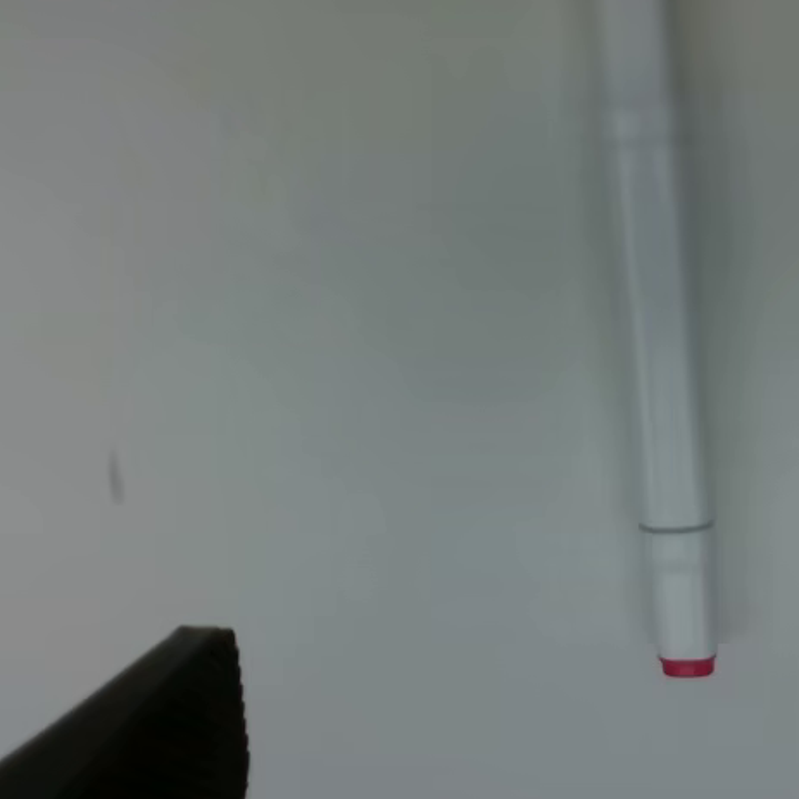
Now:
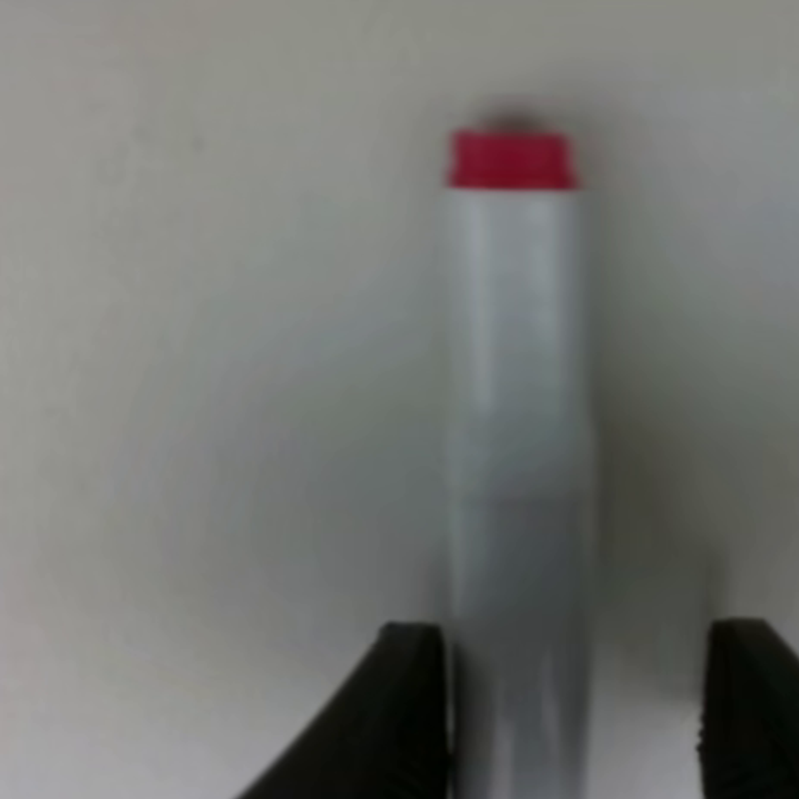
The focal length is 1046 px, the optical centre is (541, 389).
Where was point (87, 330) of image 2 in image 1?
[431, 39]
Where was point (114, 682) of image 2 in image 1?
[438, 264]
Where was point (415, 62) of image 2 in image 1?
out of view
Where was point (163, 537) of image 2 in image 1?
[469, 170]
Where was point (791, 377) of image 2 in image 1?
out of view
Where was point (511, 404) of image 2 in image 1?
[674, 74]
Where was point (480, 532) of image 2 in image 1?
[655, 156]
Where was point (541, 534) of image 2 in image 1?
[691, 155]
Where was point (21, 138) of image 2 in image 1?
out of view
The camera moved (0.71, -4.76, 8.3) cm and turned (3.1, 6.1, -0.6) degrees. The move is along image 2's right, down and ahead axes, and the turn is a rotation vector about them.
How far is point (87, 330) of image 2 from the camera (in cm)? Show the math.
Match in image 1: (431, 39)
Lens distortion: small
Corrected for the turn = (431, 39) rotated by (-3.1, -6.1, 0.6) degrees = (323, 94)
Disparity in x = 323 − 87 = 236 px
Pixels from centre = 323 − 541 = -218 px
Depth = (focal length × move right − pixels from centre × move ahead) ÷ disparity = (1046 × 0.71 − (-218) × 8.3) ÷ 236 = (742.66 − (-1809.4)) ÷ 236 = 2552.06 ÷ 236 = 10.8 cm
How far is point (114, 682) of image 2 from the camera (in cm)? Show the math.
Match in image 1: (438, 264)
Lens distortion: small
Corrected for the turn = (438, 264) rotated by (-3.1, -6.1, 0.6) degrees = (326, 318)
Disparity in y = 318 − 682 = -364 px
Pixels from centre = 318 − 389 = -71 px
Depth = (focal length × move down − pixels from centre × move ahead) ÷ disparity = (1046 × (-4.76) − (-71) × 8.3) ÷ (-364) = (-4978.96 − (-589.3)) ÷ (-364) = -4389.66 ÷ (-364) = 12.1 cm
